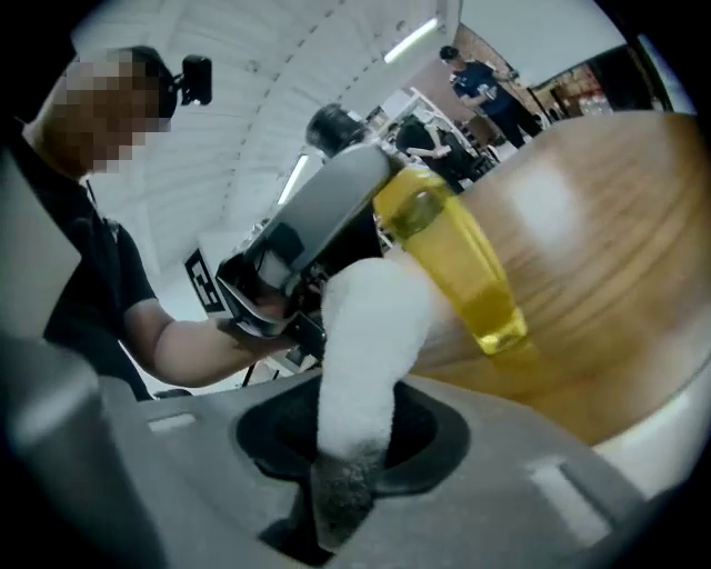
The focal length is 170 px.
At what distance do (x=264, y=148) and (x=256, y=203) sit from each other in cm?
134.1

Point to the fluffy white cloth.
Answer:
(367, 335)

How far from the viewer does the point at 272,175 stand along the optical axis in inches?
110.82

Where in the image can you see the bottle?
(456, 257)

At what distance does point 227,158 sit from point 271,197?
1.820 metres

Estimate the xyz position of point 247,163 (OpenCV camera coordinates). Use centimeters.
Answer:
(-174.5, -193.6, 203.6)

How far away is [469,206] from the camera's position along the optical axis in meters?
0.343

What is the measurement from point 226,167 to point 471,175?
346.2cm

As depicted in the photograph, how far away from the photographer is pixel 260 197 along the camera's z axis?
3.070m

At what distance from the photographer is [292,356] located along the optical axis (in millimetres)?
1899

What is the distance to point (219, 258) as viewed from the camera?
234.7 centimetres

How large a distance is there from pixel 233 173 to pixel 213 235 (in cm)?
114.3

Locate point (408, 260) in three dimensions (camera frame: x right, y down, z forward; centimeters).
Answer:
(13.3, -6.6, 42.4)

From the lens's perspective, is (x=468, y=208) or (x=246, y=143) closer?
(x=468, y=208)

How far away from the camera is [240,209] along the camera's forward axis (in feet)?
9.251

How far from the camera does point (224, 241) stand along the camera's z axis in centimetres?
253.0

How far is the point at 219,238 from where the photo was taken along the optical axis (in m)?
2.471
